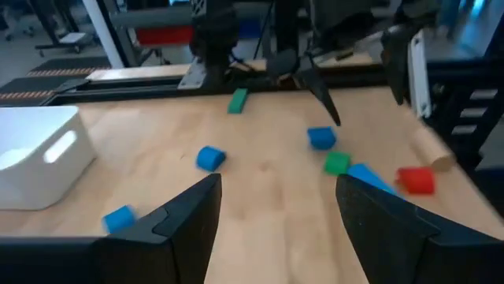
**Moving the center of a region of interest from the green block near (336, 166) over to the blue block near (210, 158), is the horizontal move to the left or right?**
left

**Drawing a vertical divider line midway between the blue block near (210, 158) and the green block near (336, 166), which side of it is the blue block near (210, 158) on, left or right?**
left

